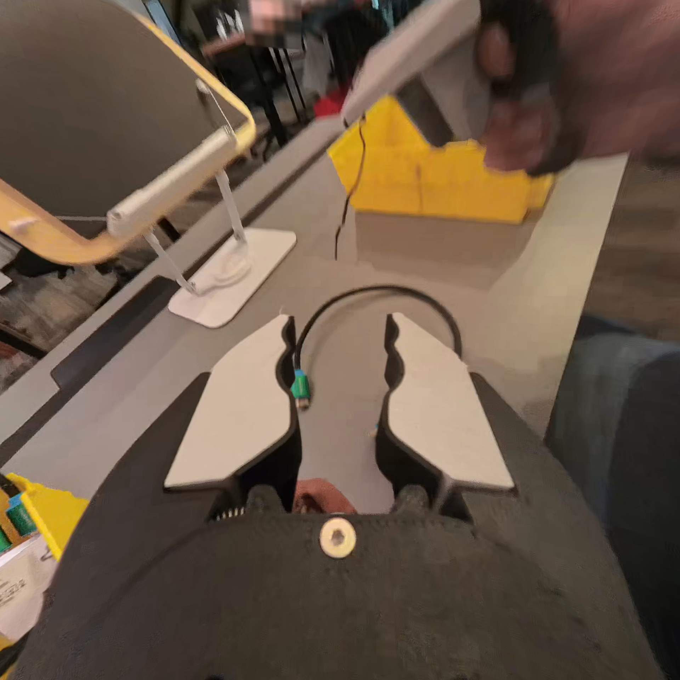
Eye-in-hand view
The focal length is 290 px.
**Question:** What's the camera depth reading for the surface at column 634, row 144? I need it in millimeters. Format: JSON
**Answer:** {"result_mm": 168}

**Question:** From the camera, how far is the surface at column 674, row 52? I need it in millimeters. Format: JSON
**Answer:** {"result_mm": 131}

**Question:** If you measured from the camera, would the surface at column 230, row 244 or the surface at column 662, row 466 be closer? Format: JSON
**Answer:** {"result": "surface at column 662, row 466"}

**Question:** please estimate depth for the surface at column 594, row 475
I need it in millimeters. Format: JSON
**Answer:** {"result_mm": 229}

